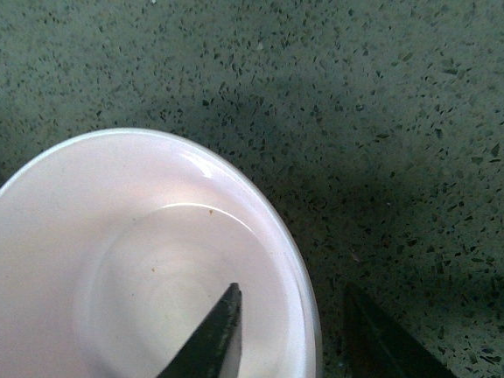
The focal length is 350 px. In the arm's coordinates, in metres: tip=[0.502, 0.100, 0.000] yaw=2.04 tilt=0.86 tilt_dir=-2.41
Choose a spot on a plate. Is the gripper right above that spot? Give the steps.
Plate: pixel (117, 236)
Where the gripper would land: (304, 297)
Offset right in the image: about -0.074 m
Offset up in the image: about 0.023 m
Image right, in the arm's axes = (cos(yaw), sin(yaw)) = (cos(2.04), sin(2.04)) = (-0.452, 0.892)
Image up, in the arm's axes = (-sin(yaw), cos(yaw)) = (-0.892, -0.452)
Move = offset right * image right + offset up * image up = -0.074 * (-0.452, 0.892) + 0.023 * (-0.892, -0.452) = (0.013, -0.076) m
Target = tip + move = (0.502, 0.100) + (0.013, -0.076) = (0.515, 0.024) m
Distance to move = sqrt(0.013^2 + (-0.076)^2) = 0.077 m
Lined up (within 0.02 m)? 0.077 >= 0.02, so no
